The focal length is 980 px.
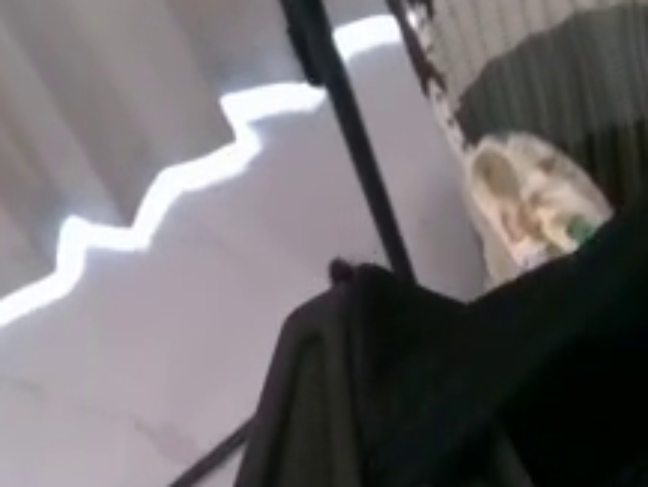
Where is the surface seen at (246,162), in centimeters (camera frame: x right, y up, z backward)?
(-12.8, 12.6, -160.7)

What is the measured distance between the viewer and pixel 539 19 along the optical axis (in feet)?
3.780

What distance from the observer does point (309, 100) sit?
1647mm

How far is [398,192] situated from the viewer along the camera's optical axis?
147.3cm

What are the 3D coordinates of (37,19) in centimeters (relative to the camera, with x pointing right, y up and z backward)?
(-38.5, 29.7, -131.7)

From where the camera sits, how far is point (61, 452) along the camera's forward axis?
1302 mm

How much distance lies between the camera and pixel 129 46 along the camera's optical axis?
1420mm

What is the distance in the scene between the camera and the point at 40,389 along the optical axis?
1.388 metres

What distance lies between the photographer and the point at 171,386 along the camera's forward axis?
1.336 meters

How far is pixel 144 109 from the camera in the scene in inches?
58.10

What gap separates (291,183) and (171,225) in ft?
0.665

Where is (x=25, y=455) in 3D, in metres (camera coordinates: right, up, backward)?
(-0.417, -0.298, -1.312)

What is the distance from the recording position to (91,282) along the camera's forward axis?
4.962 feet
